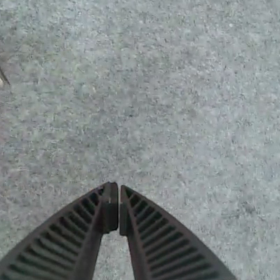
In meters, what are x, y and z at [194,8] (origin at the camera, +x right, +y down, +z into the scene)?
(0.066, -0.158, 0.382)

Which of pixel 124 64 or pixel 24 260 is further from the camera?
pixel 124 64

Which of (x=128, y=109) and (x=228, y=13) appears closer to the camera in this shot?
(x=128, y=109)

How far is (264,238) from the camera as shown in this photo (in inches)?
14.27

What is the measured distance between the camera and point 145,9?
1.183ft

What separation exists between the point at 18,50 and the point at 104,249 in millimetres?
210

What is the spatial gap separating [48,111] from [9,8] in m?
0.11

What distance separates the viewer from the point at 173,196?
13.22 inches

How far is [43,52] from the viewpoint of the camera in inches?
12.46

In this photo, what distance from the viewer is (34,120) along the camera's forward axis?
30.3 centimetres

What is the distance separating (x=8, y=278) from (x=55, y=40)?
282 mm

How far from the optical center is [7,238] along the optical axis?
0.28 meters

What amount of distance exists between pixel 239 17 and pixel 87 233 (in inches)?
14.94

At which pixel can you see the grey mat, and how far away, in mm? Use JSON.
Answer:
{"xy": [190, 78], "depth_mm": 365}

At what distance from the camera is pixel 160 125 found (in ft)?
1.13

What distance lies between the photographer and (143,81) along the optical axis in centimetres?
34.6

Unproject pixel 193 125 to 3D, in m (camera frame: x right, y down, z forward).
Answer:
(0.060, -0.016, 0.357)

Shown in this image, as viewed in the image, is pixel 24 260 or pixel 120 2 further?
pixel 120 2
